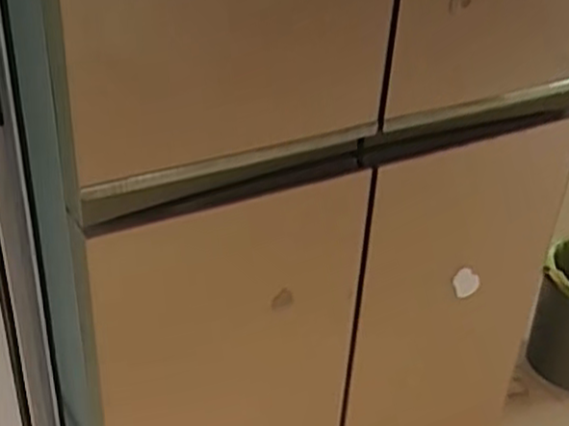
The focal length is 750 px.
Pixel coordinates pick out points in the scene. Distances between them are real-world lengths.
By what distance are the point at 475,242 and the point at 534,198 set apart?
4.30 inches

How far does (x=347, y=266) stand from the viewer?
43.49 inches

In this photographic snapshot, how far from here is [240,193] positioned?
3.083ft

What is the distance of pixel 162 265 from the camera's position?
0.99 m

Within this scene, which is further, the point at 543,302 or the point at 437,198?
the point at 543,302

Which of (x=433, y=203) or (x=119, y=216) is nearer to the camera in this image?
(x=119, y=216)

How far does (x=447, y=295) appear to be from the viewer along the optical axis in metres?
1.26

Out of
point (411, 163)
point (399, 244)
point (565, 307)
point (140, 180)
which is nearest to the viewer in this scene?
point (140, 180)

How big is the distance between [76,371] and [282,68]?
26.11 inches

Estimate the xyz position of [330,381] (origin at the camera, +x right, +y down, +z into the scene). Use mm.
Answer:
(76, 282, 1256)

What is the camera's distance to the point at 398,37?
996 mm

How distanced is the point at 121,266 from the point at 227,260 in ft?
0.47

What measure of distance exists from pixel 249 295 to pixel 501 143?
1.337 ft

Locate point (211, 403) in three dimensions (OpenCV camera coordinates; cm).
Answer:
(-12.3, 32.3, 124.9)

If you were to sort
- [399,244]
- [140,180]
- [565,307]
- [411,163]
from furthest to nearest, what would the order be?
[565,307] → [399,244] → [411,163] → [140,180]

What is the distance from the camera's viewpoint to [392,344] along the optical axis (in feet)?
4.22

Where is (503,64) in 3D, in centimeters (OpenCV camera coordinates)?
(30.6, -20.9, 111.2)

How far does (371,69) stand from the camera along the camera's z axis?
950mm

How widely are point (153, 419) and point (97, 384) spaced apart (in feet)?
0.39

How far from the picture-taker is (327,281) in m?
1.11

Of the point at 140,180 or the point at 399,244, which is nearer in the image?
the point at 140,180

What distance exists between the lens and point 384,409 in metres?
1.36

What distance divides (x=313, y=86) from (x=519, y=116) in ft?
1.03
